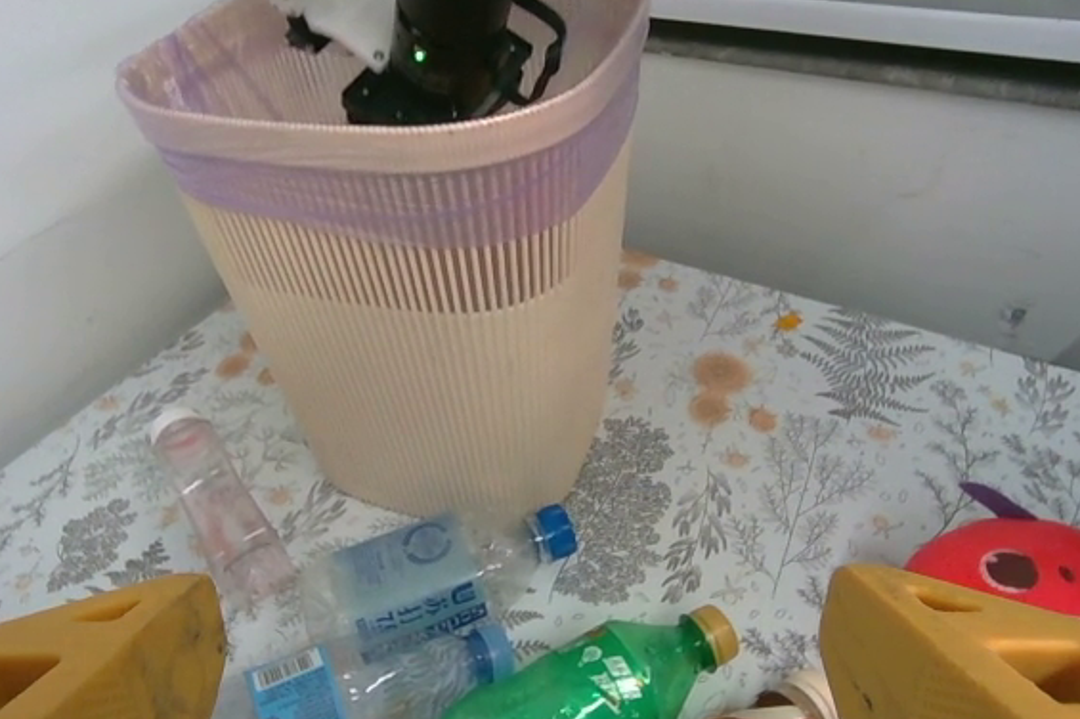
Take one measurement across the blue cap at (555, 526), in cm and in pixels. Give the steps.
Physical span ≈ 3.1 cm
Edges: (549, 505), (563, 556)
Span in the image = √((563 - 549)² + (556 - 505)²) = 53 px
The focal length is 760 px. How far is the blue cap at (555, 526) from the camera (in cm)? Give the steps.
Distance from the camera = focal length · physical span / span in the image = 760 · 3.1 / 53 = 44.5 cm
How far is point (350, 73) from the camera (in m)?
0.532
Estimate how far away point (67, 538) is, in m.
0.528
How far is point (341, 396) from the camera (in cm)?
43.8
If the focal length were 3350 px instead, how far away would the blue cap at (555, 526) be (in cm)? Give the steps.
Distance from the camera = focal length · physical span / span in the image = 3350 · 3.1 / 53 = 195.9 cm
